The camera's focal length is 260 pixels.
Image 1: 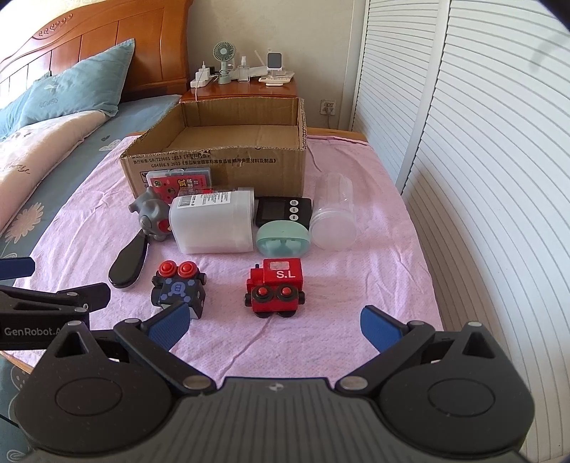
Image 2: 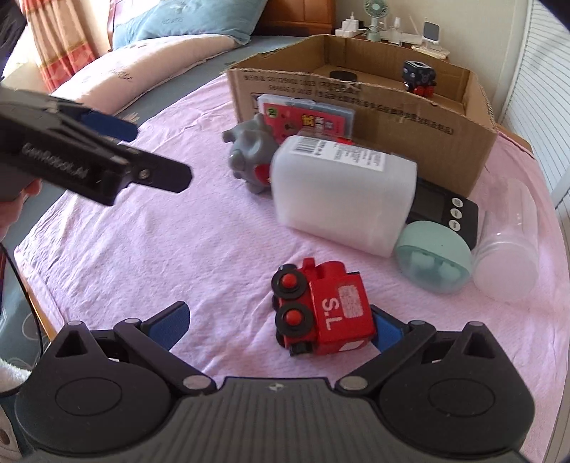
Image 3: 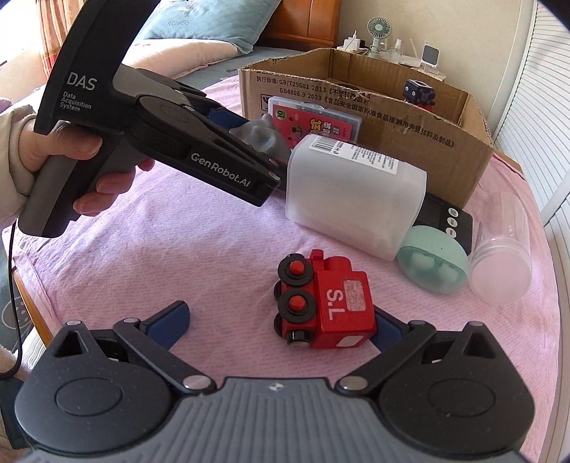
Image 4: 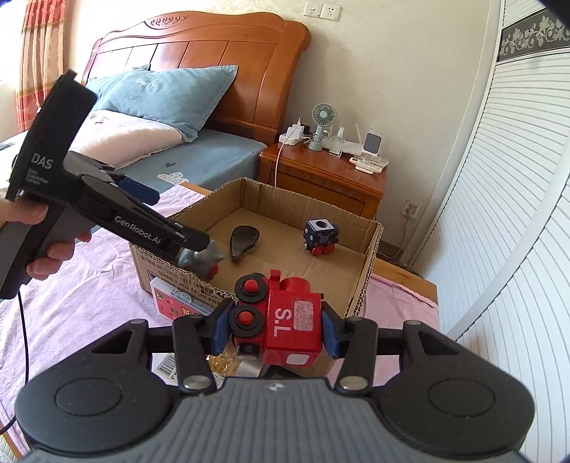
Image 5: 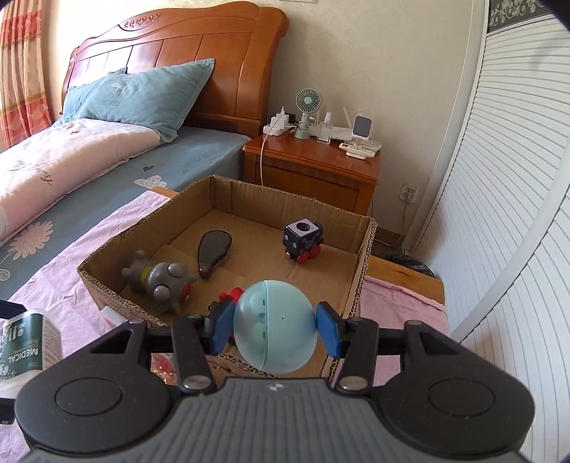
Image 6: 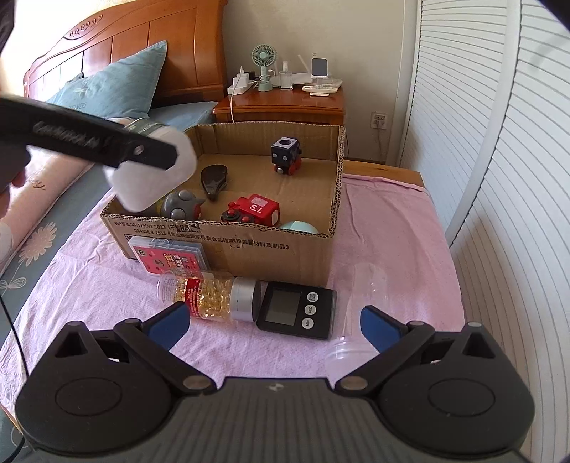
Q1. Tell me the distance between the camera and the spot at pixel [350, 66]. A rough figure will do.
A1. 992 mm.

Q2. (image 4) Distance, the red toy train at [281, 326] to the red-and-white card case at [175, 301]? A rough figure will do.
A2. 177 mm.

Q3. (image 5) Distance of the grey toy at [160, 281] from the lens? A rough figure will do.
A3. 244 mm.

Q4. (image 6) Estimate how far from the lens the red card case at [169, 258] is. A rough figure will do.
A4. 253 mm.

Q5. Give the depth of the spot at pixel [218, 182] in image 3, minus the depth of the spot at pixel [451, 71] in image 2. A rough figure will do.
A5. -137 mm.

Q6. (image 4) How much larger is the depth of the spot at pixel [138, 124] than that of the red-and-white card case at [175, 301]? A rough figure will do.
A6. 579 mm.

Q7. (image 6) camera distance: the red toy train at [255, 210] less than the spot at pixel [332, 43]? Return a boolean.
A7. True

